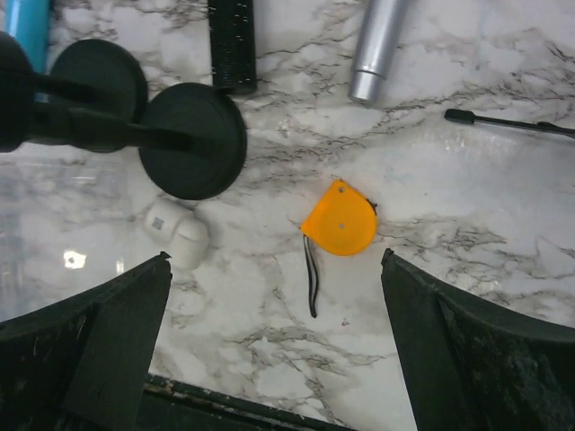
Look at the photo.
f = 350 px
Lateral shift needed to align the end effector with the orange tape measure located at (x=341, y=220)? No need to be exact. Estimate: 2 inches right.
